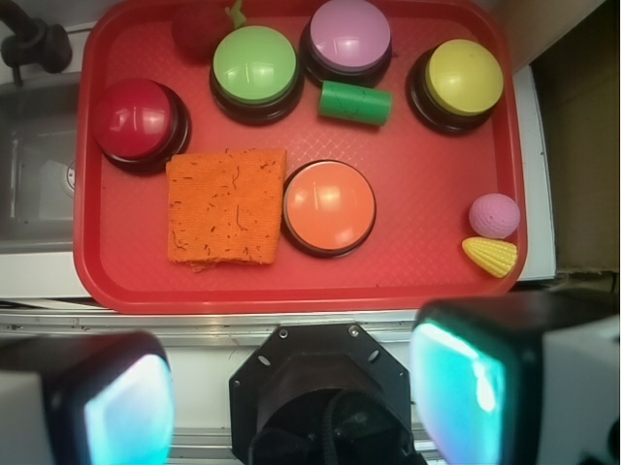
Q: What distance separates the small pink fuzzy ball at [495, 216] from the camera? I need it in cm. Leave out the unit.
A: 26.5
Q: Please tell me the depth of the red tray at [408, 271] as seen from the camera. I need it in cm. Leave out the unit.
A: 29.3
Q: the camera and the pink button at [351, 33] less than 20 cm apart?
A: no
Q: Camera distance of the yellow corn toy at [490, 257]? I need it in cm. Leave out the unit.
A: 27.3
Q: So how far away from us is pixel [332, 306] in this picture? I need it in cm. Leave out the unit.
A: 28.1
